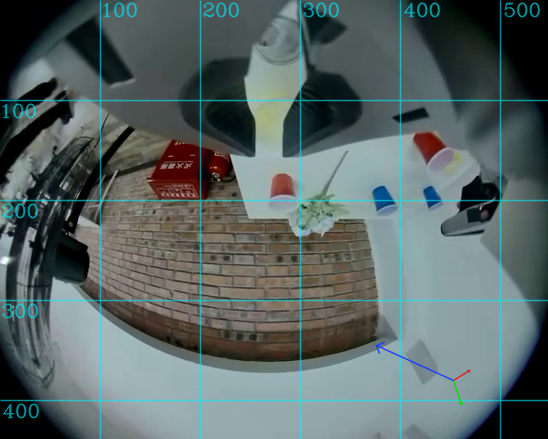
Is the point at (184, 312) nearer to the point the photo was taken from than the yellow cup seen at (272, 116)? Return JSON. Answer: {"answer": false}
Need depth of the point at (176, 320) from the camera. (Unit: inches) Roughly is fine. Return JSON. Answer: {"answer_in": 21}
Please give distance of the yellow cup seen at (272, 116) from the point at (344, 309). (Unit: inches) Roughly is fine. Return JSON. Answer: {"answer_in": 34}
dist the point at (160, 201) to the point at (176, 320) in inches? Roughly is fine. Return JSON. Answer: {"answer_in": 33}
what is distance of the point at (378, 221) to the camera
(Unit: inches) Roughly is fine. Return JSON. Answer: {"answer_in": 25}
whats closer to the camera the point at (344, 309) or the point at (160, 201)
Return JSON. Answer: {"answer": "point at (344, 309)"}
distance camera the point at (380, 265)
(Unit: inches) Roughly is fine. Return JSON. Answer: {"answer_in": 24}
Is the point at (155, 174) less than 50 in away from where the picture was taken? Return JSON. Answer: {"answer": true}
